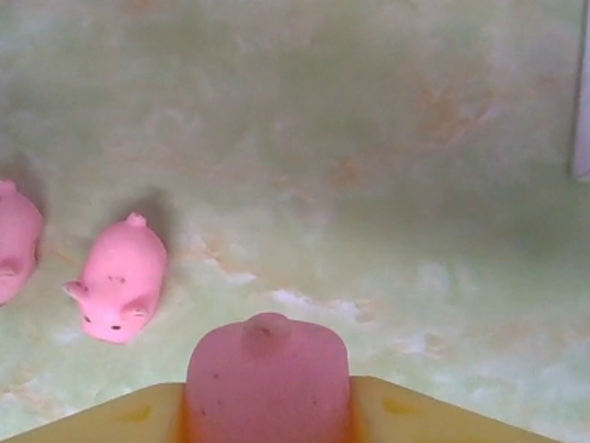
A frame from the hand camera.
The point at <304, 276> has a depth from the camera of 9.6 inches.
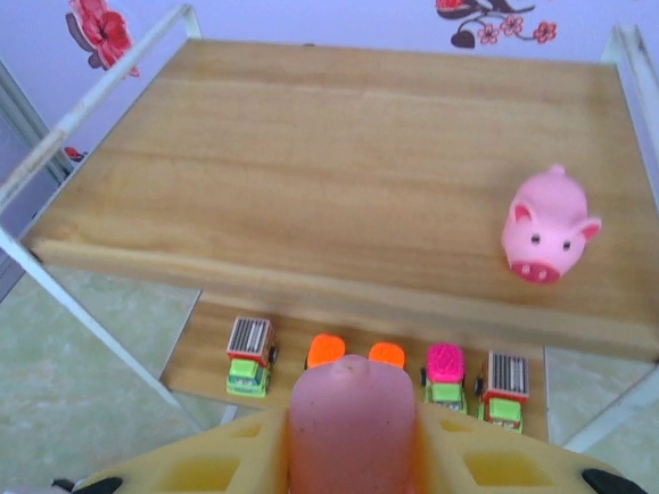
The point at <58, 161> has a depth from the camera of 29.7 inches.
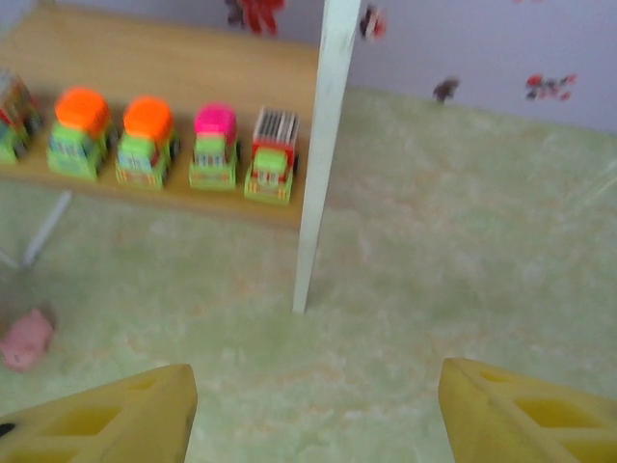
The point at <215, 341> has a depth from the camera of 14.1 inches.
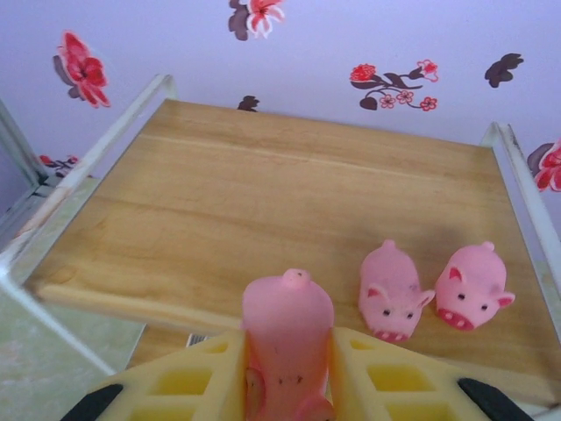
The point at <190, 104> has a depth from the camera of 12.1 inches.
